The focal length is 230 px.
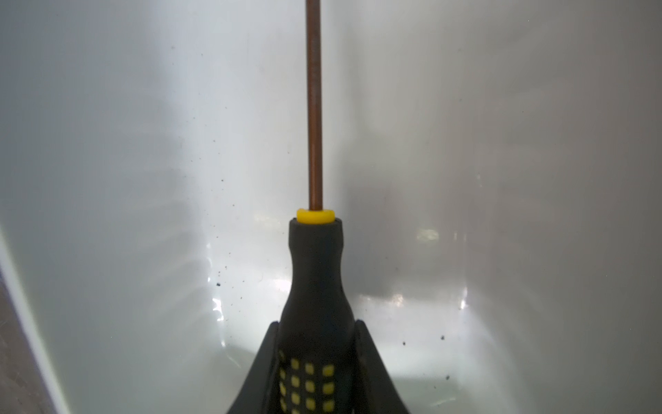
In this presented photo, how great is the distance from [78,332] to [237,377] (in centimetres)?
8.7

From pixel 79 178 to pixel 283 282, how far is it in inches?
3.57

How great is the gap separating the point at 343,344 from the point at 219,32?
0.415 ft

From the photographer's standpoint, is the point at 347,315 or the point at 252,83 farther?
the point at 252,83

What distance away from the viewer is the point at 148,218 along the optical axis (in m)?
0.10

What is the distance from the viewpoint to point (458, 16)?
0.08 meters

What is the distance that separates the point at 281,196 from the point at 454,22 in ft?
0.31

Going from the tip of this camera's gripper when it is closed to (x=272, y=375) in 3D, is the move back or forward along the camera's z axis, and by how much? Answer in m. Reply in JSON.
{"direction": "back", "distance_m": 0.029}

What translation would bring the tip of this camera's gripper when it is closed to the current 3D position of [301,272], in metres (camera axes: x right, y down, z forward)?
(-0.007, -0.028, -0.015)

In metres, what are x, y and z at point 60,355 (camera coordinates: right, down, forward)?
(-0.089, 0.049, 0.078)

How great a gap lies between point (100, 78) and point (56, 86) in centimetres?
1.4

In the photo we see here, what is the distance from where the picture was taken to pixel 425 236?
104 millimetres

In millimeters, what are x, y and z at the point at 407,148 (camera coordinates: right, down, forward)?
(35, -21, 98)

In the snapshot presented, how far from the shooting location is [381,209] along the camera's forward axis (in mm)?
106

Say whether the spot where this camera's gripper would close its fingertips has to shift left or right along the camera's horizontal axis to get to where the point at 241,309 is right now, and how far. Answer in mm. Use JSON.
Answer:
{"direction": "left", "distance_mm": 46}

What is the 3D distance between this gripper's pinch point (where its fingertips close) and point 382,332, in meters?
0.04

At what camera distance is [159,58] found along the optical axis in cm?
10.5

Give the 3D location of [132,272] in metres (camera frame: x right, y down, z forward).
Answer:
(-0.081, 0.028, 0.098)

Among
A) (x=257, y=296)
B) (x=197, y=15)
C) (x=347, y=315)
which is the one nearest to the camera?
(x=347, y=315)

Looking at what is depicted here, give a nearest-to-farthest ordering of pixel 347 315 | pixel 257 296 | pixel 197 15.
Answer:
pixel 347 315, pixel 197 15, pixel 257 296

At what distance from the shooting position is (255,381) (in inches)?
2.44

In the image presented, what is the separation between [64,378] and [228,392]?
0.263 feet

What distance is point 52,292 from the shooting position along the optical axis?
0.08 metres

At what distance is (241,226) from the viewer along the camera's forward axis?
0.395ft

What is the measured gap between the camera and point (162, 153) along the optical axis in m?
0.11

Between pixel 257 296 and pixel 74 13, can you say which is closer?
pixel 74 13

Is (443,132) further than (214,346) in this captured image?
No
